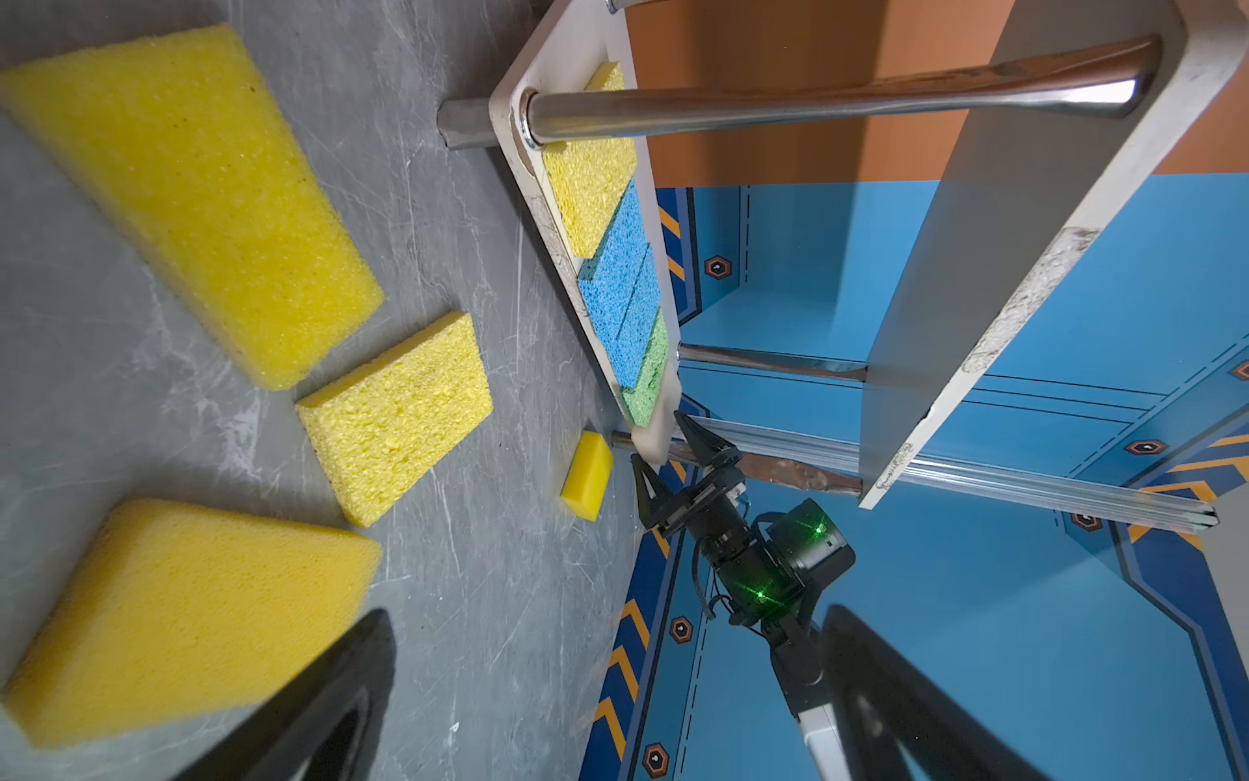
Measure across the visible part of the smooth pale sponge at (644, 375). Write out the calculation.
Real size: about 12.5 cm
Edge pixels: (632, 421), (662, 312)
Size in the image = sqrt((662 - 632)^2 + (421 - 312)^2) = 113 px
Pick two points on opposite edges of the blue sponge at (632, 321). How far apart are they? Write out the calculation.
Real size: about 13.3 cm
Edge pixels: (617, 377), (652, 253)
Size in the image = sqrt((652 - 617)^2 + (377 - 253)^2) = 129 px
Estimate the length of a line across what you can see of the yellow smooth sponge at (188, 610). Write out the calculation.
Real size: about 8.4 cm
Edge pixels: (164, 500), (211, 710)
Size in the image = sqrt((211 - 164)^2 + (710 - 500)^2) = 215 px
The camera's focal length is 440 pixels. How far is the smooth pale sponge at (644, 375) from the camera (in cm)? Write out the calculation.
Depth = focal length * real size / size in the image = 440 * 12.5 / 113 = 48.7 cm
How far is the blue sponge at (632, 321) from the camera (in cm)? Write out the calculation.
Depth = focal length * real size / size in the image = 440 * 13.3 / 129 = 45.4 cm
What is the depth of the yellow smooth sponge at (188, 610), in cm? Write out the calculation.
Depth = focal length * real size / size in the image = 440 * 8.4 / 215 = 17.2 cm
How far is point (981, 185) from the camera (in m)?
0.299
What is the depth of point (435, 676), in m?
0.344
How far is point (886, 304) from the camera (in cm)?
65.9
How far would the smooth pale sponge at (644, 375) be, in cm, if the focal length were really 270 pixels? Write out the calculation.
Depth = focal length * real size / size in the image = 270 * 12.5 / 113 = 29.9 cm
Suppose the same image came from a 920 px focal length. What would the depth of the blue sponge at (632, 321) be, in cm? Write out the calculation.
Depth = focal length * real size / size in the image = 920 * 13.3 / 129 = 94.9 cm
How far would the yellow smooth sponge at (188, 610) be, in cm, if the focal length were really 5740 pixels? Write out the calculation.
Depth = focal length * real size / size in the image = 5740 * 8.4 / 215 = 224.3 cm
